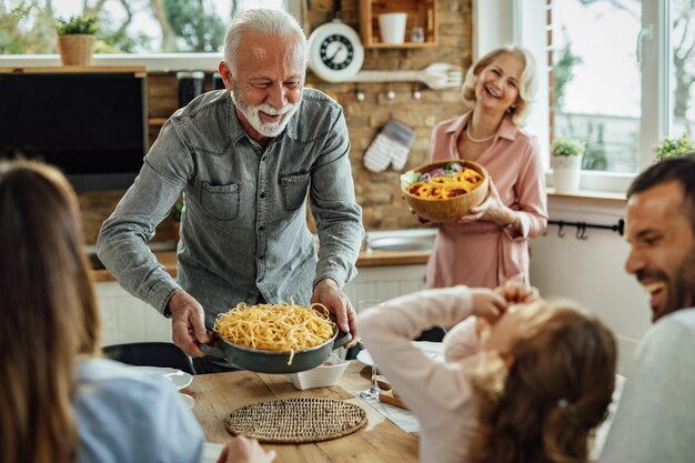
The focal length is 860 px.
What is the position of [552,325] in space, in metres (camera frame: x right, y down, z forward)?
(0.31, 0.14, 1.30)

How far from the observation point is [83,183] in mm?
4438

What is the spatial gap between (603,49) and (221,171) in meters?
2.55

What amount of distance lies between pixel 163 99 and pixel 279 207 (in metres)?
2.31

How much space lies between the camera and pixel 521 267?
3.68 metres

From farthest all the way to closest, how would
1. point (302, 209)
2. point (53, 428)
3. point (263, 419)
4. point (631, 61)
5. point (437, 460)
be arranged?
point (631, 61)
point (302, 209)
point (263, 419)
point (437, 460)
point (53, 428)

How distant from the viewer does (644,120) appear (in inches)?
160

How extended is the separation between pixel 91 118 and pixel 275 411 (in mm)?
2813

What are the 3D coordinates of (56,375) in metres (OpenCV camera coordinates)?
(-0.38, 0.19, 1.12)

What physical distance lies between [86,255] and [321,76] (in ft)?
12.1

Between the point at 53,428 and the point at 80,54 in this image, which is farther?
the point at 80,54

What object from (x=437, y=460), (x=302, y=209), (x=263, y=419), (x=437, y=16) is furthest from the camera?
(x=437, y=16)

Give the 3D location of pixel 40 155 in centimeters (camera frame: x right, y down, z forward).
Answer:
(-155, -38, 433)

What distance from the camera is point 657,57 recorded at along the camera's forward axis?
397cm

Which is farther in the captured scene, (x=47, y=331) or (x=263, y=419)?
(x=263, y=419)

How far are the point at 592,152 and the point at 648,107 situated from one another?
0.55 metres

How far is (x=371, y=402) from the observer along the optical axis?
217 cm

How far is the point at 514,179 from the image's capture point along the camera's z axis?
365 centimetres

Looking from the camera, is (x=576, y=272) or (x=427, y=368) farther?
(x=576, y=272)

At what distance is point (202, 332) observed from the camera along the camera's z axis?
2.08m

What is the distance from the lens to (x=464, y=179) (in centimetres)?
324

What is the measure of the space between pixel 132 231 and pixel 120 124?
7.15ft

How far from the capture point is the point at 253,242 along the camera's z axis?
2.70 m
